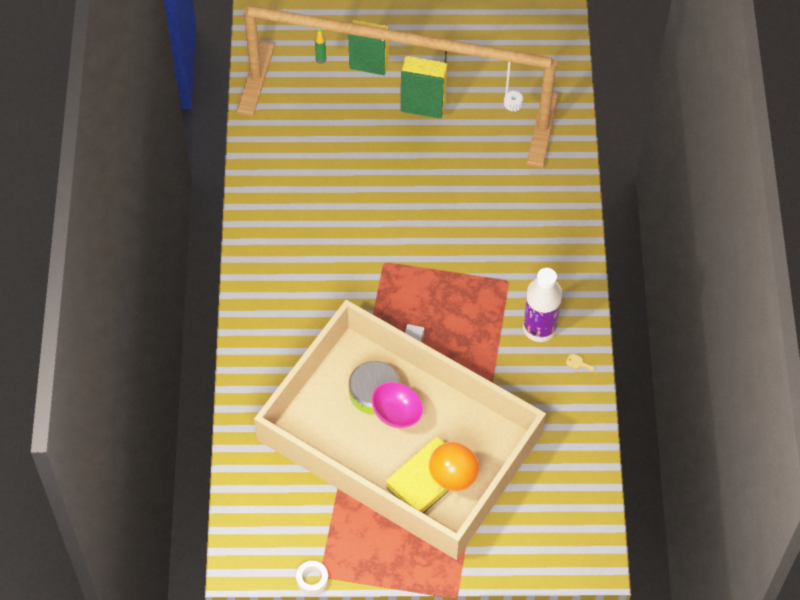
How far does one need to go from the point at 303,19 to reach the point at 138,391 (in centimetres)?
72.6

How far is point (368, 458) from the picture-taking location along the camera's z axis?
304.1cm

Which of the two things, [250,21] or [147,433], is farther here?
[147,433]

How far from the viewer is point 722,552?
3272mm

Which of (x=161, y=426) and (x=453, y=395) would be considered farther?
(x=161, y=426)

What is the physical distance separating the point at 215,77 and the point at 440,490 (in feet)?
5.923

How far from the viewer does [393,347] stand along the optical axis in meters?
3.118

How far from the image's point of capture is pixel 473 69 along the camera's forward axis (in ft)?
11.283

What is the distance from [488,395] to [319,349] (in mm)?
284

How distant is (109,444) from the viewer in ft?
9.935

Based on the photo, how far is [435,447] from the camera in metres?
3.020

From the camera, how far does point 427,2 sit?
3.516m

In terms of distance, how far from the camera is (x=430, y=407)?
3.088m

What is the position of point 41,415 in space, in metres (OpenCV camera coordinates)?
(-0.469, 0.151, 2.485)

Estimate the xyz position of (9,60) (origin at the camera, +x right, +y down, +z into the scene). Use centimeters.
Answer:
(-93.1, -57.1, 452.8)

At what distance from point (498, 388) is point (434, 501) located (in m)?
0.207

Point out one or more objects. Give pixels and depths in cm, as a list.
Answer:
- key (577,362): 313.3 cm
- marker (320,48): 328.7 cm
